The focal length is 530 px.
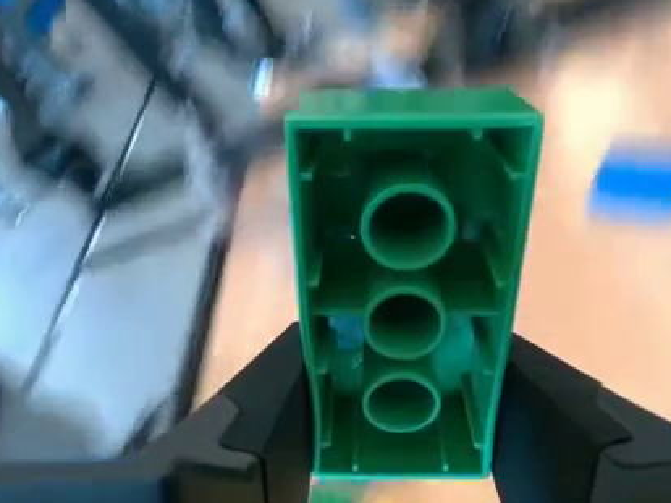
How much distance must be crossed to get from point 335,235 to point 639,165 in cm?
42.5

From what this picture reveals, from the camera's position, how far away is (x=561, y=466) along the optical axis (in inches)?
2.63

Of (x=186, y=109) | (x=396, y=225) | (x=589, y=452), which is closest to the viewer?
(x=589, y=452)

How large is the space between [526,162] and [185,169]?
756 mm

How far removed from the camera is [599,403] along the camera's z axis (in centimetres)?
6.9

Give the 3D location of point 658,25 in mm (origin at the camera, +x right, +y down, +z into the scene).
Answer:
(319, -223, 503)

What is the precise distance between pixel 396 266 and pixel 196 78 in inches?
25.05

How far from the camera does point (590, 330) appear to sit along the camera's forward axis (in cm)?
36.8

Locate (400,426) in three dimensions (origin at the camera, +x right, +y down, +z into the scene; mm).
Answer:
(11, 30, 88)

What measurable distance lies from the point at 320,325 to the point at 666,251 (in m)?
0.378

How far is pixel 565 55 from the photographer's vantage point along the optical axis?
1.781 ft

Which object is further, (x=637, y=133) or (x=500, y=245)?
(x=637, y=133)

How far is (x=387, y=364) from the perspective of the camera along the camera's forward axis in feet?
0.290

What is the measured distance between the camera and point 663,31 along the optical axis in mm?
496

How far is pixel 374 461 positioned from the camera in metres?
0.094

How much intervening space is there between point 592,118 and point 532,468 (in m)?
0.480

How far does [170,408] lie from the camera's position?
1.709ft

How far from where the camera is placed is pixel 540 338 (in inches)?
15.09

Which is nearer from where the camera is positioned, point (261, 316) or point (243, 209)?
point (261, 316)

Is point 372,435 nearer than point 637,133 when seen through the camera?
Yes

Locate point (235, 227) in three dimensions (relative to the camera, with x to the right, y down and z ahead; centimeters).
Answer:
(-12.4, -3.0, 65.3)

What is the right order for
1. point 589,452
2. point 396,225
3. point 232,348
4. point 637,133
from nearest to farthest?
point 589,452, point 396,225, point 637,133, point 232,348
